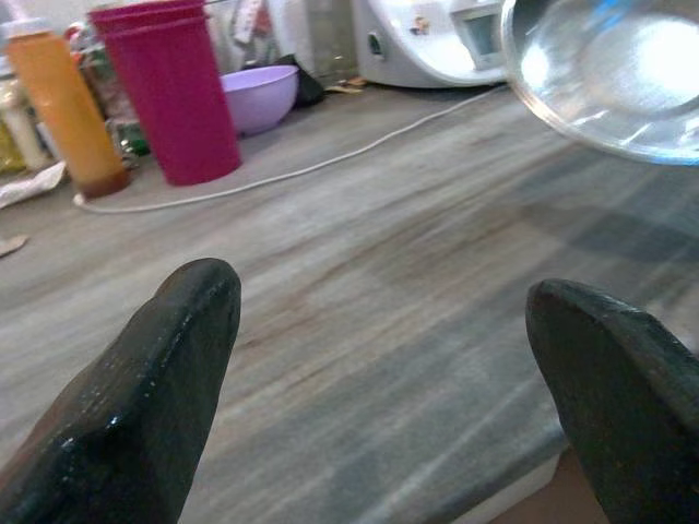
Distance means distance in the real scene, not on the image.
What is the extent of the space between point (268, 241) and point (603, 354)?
0.26 meters

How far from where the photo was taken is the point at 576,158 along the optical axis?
346mm

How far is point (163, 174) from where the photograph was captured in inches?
19.01

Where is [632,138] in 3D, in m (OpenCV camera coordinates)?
(0.139, -0.062, 0.221)

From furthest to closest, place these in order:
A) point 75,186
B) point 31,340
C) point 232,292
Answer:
point 75,186 → point 31,340 → point 232,292

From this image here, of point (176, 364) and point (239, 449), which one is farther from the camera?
point (239, 449)

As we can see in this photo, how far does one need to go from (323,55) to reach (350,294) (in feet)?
1.81

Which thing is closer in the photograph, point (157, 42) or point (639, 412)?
point (639, 412)

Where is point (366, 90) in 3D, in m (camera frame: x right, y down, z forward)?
(0.019, -0.252, 0.651)

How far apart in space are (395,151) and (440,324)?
25.4cm

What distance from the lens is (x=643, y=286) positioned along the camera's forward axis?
21.2cm

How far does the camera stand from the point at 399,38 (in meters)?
0.55

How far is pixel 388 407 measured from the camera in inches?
7.05

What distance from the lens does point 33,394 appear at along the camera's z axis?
0.717 ft

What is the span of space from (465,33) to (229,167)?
1.080ft

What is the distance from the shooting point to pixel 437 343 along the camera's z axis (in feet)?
0.67

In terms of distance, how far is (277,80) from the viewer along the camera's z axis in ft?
1.73

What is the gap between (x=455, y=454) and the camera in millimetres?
158

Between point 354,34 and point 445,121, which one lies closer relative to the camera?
point 445,121

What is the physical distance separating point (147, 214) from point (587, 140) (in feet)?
1.15

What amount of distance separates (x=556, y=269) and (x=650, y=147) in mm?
70

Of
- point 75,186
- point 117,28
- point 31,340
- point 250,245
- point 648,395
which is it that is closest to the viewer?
point 648,395

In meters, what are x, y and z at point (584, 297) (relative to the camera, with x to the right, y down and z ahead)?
(0.043, 0.007, 0.083)
